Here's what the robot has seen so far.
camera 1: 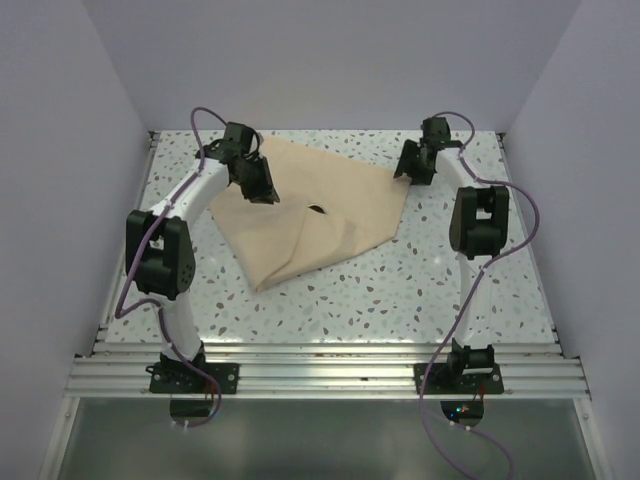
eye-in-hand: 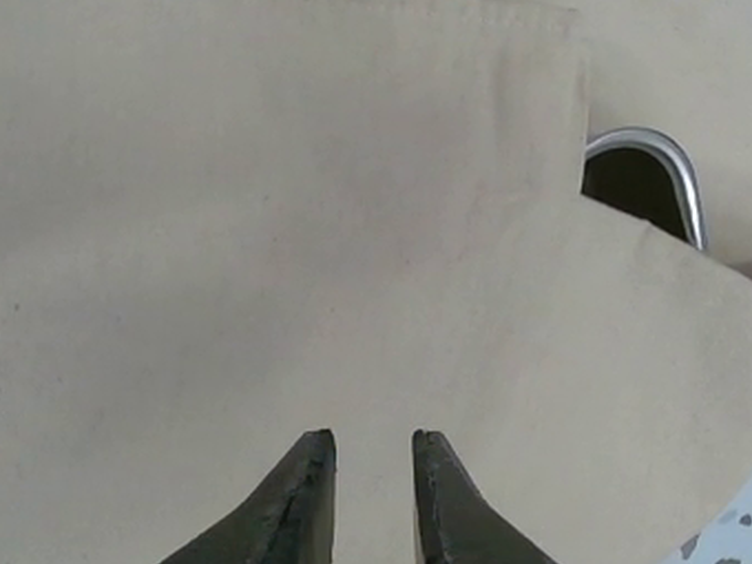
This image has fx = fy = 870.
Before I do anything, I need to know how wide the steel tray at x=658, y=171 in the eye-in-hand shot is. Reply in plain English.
Best guess: 0.024 m.
